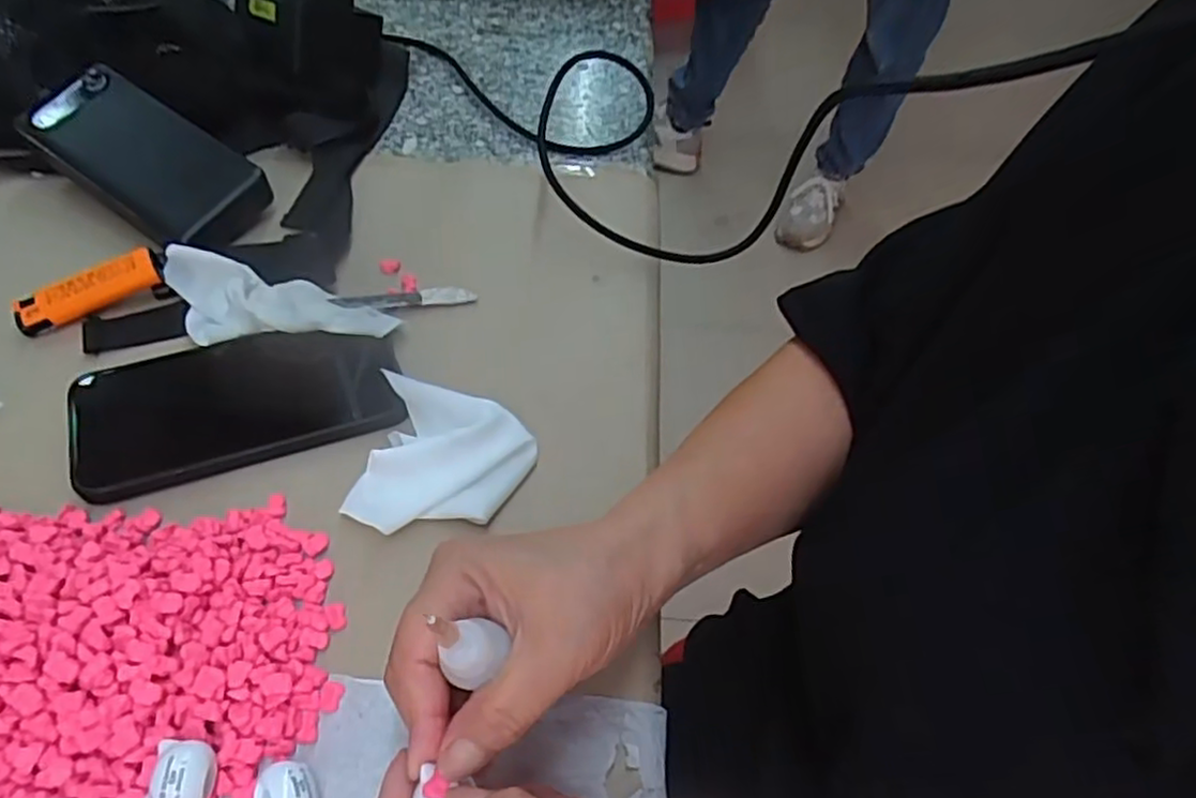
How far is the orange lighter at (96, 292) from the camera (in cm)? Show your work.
Edges: (15, 324), (159, 264)
True span across the view ≈ 8.9 cm
Span in the image = sqrt((159 - 15)^2 + (324 - 264)^2) = 156 px
Focal length ≈ 730 px
Depth = focal length * true span / span in the image = 730 * 8.9 / 156 = 41.6 cm
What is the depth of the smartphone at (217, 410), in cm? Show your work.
Edges: (68, 446), (397, 369)
True span across the view ≈ 17.4 cm
Span in the image = sqrt((397 - 68)^2 + (446 - 369)^2) = 338 px
Depth = focal length * true span / span in the image = 730 * 17.4 / 338 = 37.6 cm
